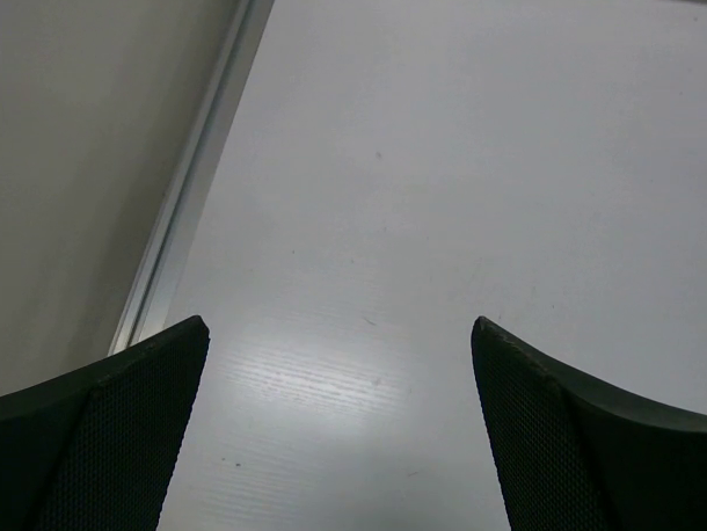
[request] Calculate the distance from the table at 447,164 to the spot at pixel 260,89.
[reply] Approximately 8.3 inches.
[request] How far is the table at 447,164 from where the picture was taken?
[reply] The table at 447,164 sits about 17.9 inches away.
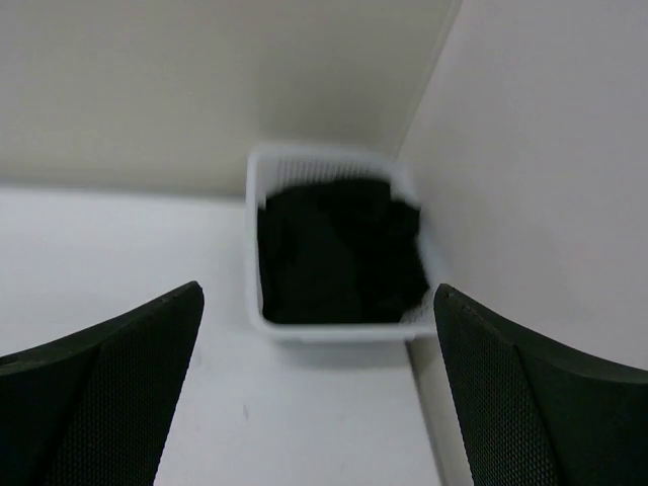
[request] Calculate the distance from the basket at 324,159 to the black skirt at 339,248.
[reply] Approximately 6.3 inches.
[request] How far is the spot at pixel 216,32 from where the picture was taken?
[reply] The spot at pixel 216,32 sits about 19.9 inches away.
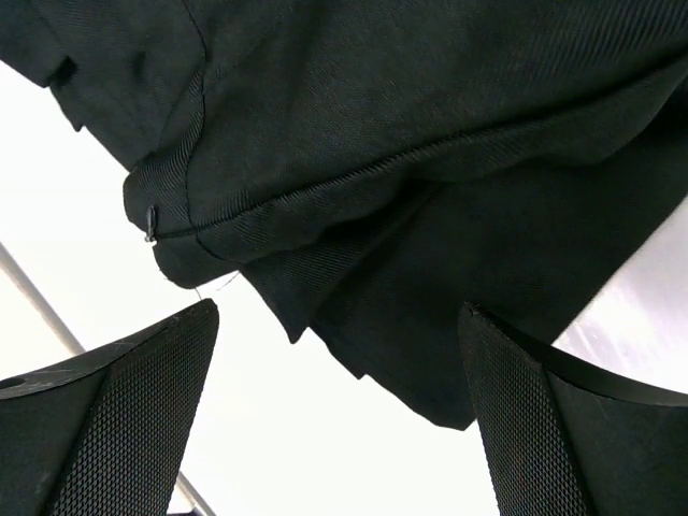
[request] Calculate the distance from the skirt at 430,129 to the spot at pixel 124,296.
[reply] Approximately 9.6 inches.
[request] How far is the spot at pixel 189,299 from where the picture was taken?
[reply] The spot at pixel 189,299 sits about 9.3 inches away.
